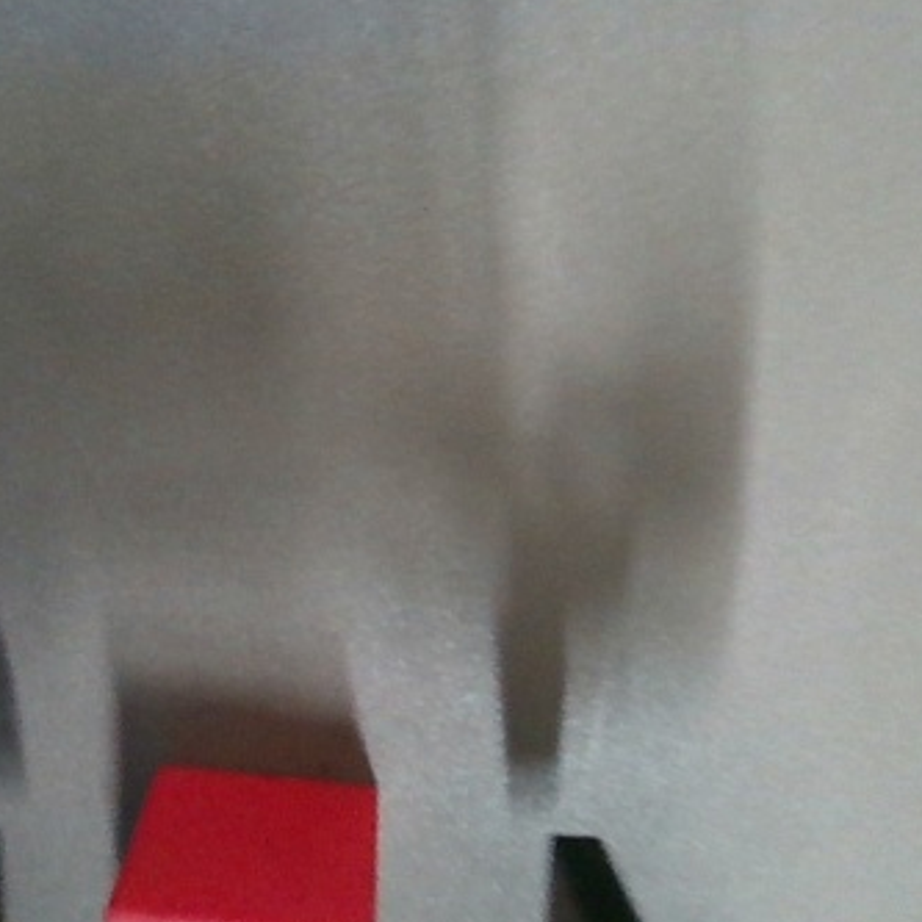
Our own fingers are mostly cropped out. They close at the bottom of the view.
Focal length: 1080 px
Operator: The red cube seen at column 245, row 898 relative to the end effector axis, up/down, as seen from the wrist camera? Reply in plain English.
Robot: To bring the jaws onto the red cube seen at column 245, row 898 vertically in the wrist view, the gripper should travel 1.4 cm up.
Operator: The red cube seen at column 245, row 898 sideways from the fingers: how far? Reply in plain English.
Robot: The side-to-side move that centers the gripper on the red cube seen at column 245, row 898 is 0.2 cm left.
